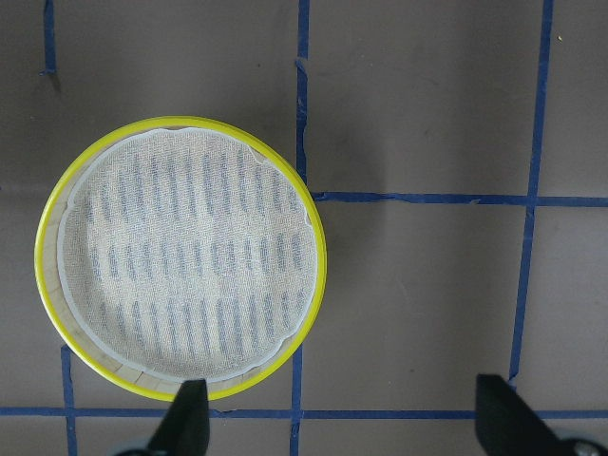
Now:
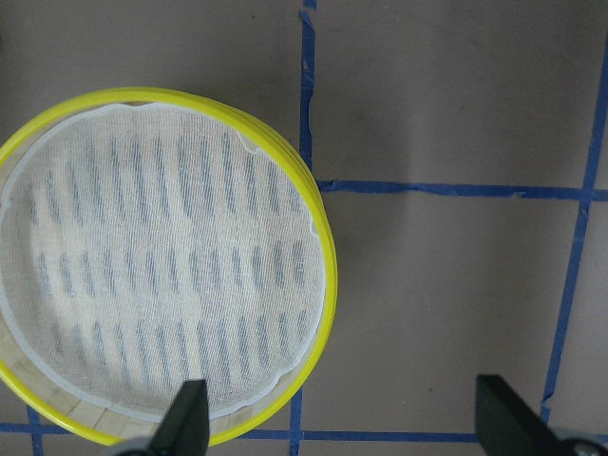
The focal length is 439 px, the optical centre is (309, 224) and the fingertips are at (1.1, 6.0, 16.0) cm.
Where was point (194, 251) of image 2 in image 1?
[215, 242]
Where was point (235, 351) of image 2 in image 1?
[246, 323]
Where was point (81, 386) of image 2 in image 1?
[122, 354]
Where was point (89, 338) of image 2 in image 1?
[130, 315]
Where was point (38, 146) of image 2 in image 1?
[98, 162]
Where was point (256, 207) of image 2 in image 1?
[263, 206]
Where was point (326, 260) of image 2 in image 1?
[318, 247]
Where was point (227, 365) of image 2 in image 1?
[240, 336]
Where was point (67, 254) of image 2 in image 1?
[115, 245]
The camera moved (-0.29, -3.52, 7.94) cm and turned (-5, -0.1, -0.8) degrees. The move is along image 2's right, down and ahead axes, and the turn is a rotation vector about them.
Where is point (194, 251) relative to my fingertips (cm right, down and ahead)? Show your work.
Match in image 1: (215, 242)
Lens distortion: small
Corrected for the turn = (215, 242) rotated by (5, 0.1, 0.8) degrees = (216, 202)
Parallax in y = 202 - 251 = -49 px
Pixels from centre = 202 - 224 = -22 px
Depth = (focal length * move down - pixels from centre * move ahead) / parallax = (439 * (-3.52) - (-22) * 7.94) / (-49) = (-1545.28 - (-174.68)) / (-49) = -1370.6 / (-49) = 28.0 cm
Right of the camera = (x - centre x) * depth / focal length = (194 - 309) * 28.0 / 439 = -7.3 cm
Down from the camera = (y - centre y) * depth / focal length = (251 - 224) * 28.0 / 439 = 1.7 cm
Offset = (right, down, depth) - fingertips = (-7.3, 1.7, 28.0) - (1.1, 6.0, 16.0) = (-8.4, -4.3, 12.0) cm
Between the fingers? no
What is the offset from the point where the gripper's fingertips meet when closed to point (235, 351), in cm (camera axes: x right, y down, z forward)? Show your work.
Match in image 1: (246, 323)
Lens distortion: small
Corrected for the turn = (246, 323) rotated by (5, 0.1, 0.8) degrees = (247, 283)
Parallax in y = 283 - 351 = -68 px
Pixels from centre = 283 - 224 = 59 px
Depth = (focal length * move down - pixels from centre * move ahead) / parallax = (439 * (-3.52) - 59 * 7.94) / (-68) = (-1545.28 - 468.46) / (-68) = -2013.74 / (-68) = 29.6 cm
Right of the camera = (x - centre x) * depth / focal length = (235 - 309) * 29.6 / 439 = -5.0 cm
Down from the camera = (y - centre y) * depth / focal length = (351 - 224) * 29.6 / 439 = 8.6 cm
Offset = (right, down, depth) - fingertips = (-5.0, 8.6, 29.6) - (1.1, 6.0, 16.0) = (-6.1, 2.6, 13.6) cm
Between the fingers? no
